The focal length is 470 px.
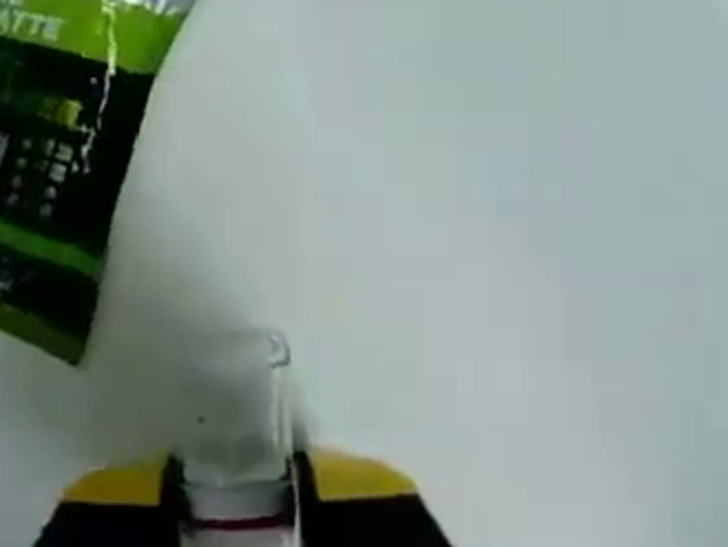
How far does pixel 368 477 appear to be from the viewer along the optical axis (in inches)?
3.62

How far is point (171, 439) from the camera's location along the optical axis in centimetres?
11.5

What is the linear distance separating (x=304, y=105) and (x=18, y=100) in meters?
0.076

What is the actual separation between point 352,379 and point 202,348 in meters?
0.042

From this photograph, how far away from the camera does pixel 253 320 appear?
11.7 centimetres

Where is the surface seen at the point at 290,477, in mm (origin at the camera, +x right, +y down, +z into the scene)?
(-14, 46, 97)

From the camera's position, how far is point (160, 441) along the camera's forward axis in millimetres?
115

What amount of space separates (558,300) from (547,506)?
8.4 cm

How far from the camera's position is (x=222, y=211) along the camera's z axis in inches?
4.36

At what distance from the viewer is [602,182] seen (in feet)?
0.466

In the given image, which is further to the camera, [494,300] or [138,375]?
[494,300]

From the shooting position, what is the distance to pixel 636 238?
15.0cm

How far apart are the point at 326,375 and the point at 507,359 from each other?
5.8cm

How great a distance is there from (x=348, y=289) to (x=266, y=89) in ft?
0.182

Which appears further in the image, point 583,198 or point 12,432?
point 583,198

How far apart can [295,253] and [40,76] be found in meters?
0.082

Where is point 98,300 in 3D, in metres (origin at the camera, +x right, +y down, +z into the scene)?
(-0.067, 0.007, 0.104)

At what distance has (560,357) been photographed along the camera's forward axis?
0.481ft

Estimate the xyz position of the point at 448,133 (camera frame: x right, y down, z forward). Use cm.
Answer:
(2.5, -3.8, 12.4)

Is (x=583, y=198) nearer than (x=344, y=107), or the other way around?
(x=344, y=107)

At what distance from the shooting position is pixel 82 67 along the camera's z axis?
92 mm
